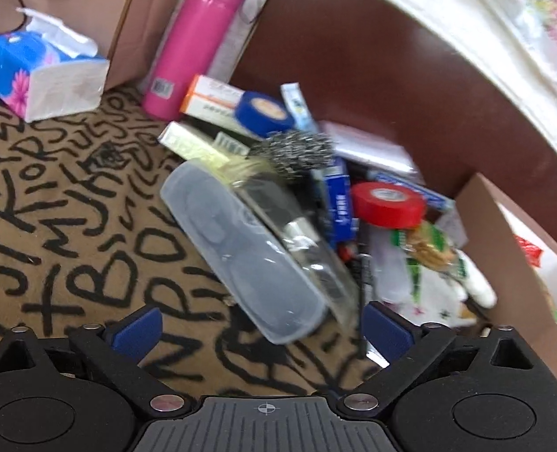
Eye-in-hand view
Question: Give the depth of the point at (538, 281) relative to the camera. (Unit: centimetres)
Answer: The point at (538, 281) sits about 22.9cm away.

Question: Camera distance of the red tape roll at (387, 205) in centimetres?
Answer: It's 28.1cm away.

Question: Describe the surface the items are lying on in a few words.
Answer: A brown cloth with black swirling patterns

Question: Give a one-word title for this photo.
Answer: Clutter

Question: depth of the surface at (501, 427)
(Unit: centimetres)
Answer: It's 4.5cm away.

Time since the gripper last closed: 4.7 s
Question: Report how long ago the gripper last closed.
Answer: The gripper last closed 4.7 s ago.

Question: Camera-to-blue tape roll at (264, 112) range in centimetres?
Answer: Estimated at 28.4cm.

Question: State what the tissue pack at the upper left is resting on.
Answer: The tissue pack is resting on the patterned cloth.

